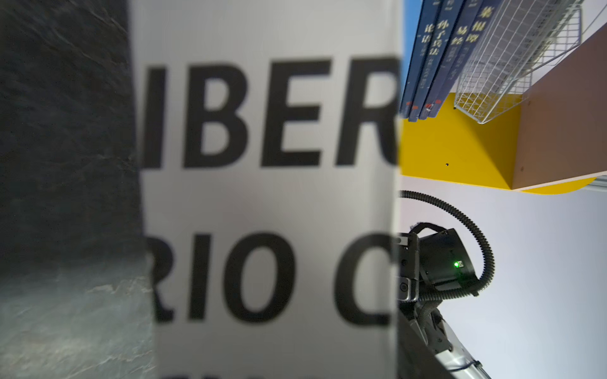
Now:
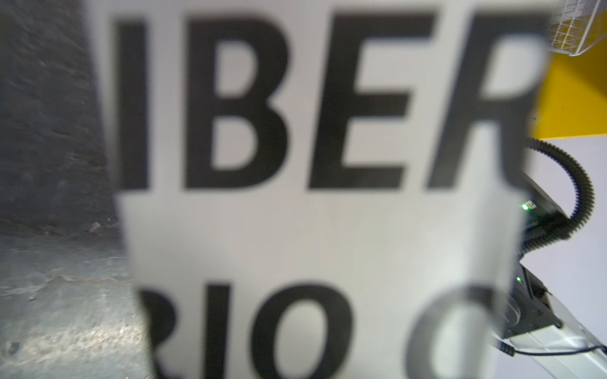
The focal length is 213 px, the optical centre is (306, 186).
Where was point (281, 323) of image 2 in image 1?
moved
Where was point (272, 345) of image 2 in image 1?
moved
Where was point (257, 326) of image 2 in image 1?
moved
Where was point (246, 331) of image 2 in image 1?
moved
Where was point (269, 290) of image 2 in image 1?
moved
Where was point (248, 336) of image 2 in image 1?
moved
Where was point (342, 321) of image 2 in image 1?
moved
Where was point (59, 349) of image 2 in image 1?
out of view
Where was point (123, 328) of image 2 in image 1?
out of view
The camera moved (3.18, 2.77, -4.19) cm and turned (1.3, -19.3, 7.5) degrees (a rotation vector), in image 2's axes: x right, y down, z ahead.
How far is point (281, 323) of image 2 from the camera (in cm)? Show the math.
Same point in image 1: it moved, so can't triangulate
Depth ≈ 6.3 cm
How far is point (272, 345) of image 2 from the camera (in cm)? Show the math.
Same point in image 1: it moved, so can't triangulate
Depth ≈ 6.5 cm
